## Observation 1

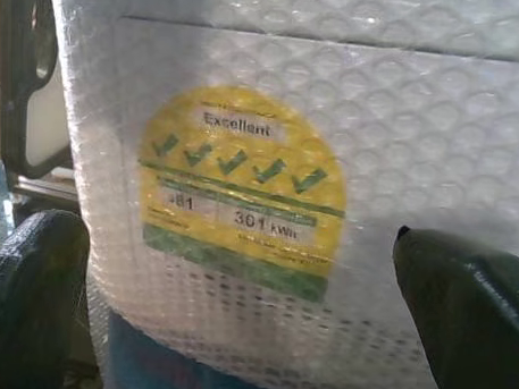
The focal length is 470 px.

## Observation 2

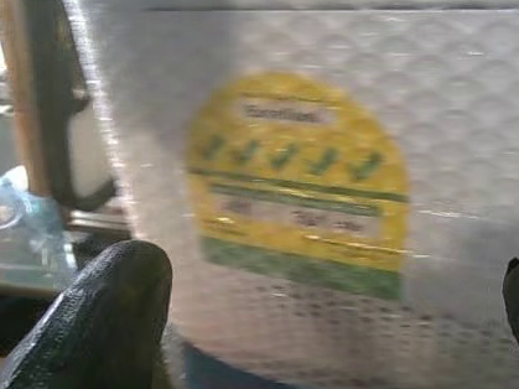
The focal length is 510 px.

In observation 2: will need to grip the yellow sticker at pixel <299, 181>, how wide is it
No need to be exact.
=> 8 cm
